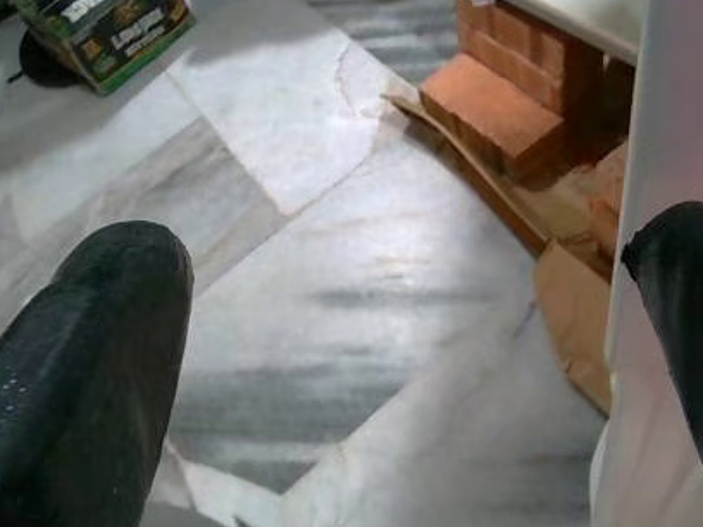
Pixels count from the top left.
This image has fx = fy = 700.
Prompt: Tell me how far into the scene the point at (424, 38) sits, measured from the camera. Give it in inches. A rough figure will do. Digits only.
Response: 45

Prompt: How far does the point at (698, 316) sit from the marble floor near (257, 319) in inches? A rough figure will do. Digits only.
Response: 35

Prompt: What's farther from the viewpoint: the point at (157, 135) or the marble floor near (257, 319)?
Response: point at (157, 135)

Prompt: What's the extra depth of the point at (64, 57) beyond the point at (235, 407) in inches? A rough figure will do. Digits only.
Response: 14

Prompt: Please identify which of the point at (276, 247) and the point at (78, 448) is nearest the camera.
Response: point at (78, 448)

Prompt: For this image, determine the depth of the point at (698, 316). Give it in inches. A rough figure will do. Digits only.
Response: 3

